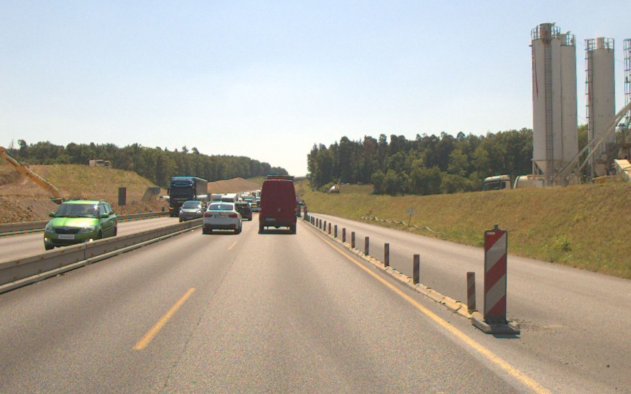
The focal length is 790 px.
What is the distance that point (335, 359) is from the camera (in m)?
7.97

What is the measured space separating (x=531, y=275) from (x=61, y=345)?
1202 cm

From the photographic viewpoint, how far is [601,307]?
1237 cm

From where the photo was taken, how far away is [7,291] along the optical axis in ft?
42.5

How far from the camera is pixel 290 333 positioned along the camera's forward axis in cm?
946

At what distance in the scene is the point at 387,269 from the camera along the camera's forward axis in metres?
18.6

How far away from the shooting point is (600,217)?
32.0 meters

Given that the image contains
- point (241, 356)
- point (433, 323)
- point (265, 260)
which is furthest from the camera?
point (265, 260)

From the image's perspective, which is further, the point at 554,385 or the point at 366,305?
the point at 366,305

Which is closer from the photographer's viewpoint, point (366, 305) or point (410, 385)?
point (410, 385)

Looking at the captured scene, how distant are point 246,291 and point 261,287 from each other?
0.86 meters

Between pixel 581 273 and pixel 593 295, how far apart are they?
4999mm

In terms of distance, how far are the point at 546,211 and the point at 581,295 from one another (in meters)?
25.1

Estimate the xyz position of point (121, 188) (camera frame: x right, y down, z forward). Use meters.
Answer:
(-17.05, -0.73, 69.30)

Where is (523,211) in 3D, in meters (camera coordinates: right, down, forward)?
(10.63, 0.74, 40.86)

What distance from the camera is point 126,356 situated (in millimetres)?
7820

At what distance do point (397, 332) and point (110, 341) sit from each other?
11.1ft

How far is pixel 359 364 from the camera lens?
303 inches

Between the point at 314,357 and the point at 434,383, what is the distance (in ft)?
4.71

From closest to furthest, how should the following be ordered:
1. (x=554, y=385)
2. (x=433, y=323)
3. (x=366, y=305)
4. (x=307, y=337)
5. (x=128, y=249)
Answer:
(x=554, y=385) < (x=307, y=337) < (x=433, y=323) < (x=366, y=305) < (x=128, y=249)

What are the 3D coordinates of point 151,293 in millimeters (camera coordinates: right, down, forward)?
(-2790, 1560, 13407)

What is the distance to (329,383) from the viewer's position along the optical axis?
6.85m

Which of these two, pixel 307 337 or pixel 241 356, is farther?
pixel 307 337
